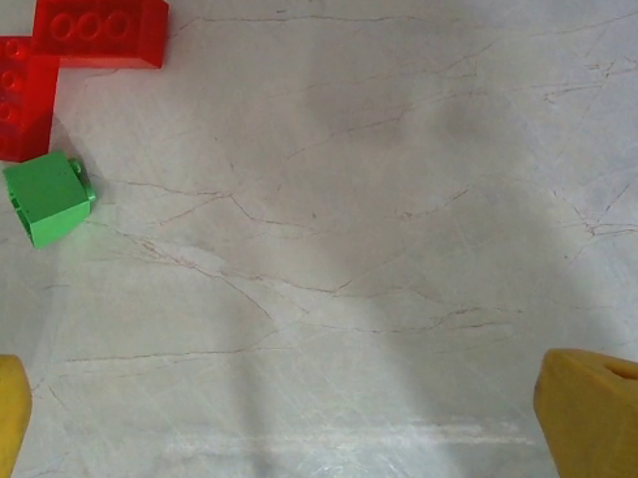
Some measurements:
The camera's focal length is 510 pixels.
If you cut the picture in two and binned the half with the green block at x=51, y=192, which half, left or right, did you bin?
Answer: left
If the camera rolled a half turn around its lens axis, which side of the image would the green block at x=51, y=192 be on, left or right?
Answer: right
